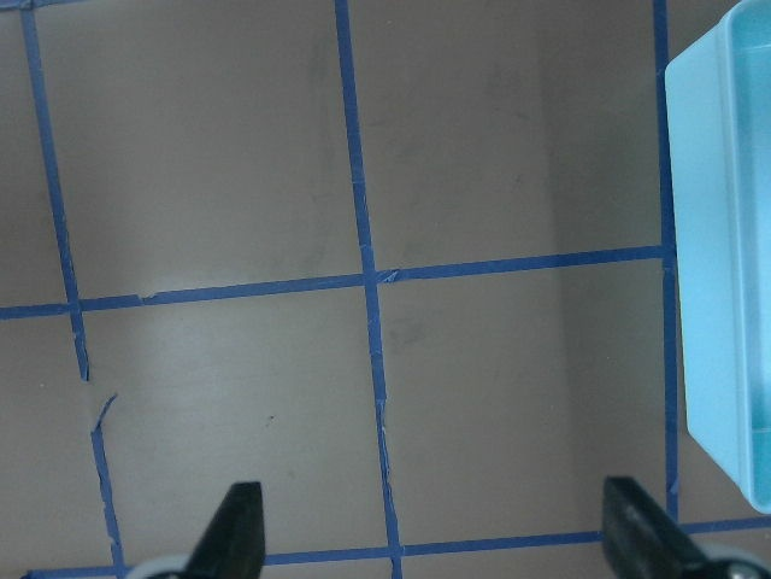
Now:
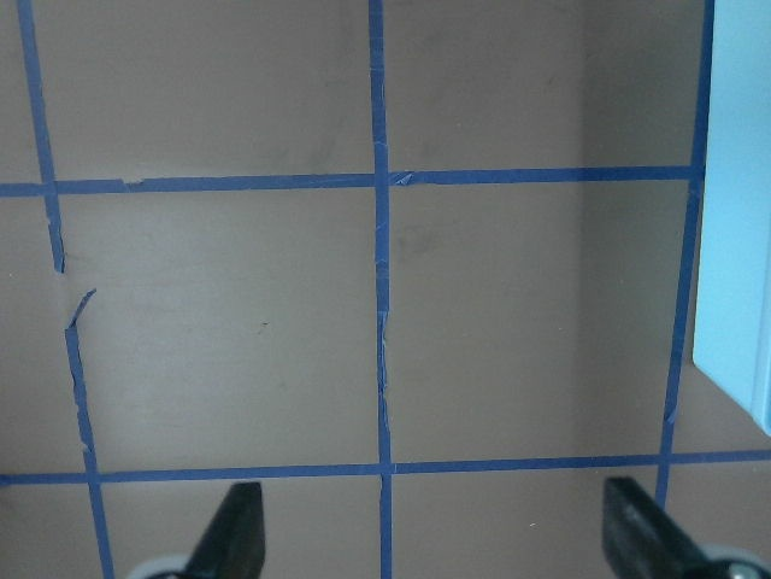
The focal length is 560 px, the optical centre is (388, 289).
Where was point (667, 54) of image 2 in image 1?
[627, 146]
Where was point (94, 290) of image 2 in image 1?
[116, 395]
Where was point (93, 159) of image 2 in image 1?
[111, 279]
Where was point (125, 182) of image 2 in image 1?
[140, 297]
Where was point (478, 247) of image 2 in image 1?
[466, 334]
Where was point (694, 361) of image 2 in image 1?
[689, 431]
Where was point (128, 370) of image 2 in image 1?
[148, 468]
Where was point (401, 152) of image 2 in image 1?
[386, 253]
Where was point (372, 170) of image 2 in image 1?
[361, 271]
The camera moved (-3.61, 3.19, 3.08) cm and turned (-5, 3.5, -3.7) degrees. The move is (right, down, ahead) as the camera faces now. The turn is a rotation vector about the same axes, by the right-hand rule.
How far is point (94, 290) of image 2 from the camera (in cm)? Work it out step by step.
Match in image 1: (116, 395)
Lens distortion: small
Without the rotation = (116, 395) rotated by (5, -3.5, 3.7) degrees = (71, 329)
Shift in y = 329 − 290 = 39 px
Pixels from centre = 329 − 289 = 40 px
Depth = (focal length × move down − pixels from centre × move ahead) / shift = (560 × 3.19 − 40 × 3.08) / 39 = (1786.4 − 123.2) / 39 = 1663.2 / 39 = 42.6 cm
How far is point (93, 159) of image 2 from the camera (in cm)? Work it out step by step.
Match in image 1: (111, 279)
Lens distortion: small
Without the rotation = (111, 279) rotated by (5, -3.5, 3.7) degrees = (68, 209)
Shift in y = 209 − 159 = 50 px
Pixels from centre = 209 − 289 = -80 px
Depth = (focal length × move down − pixels from centre × move ahead) / shift = (560 × 3.19 − (-80) × 3.08) / 50 = (1786.4 − (-246.4)) / 50 = 2032.8 / 50 = 40.7 cm
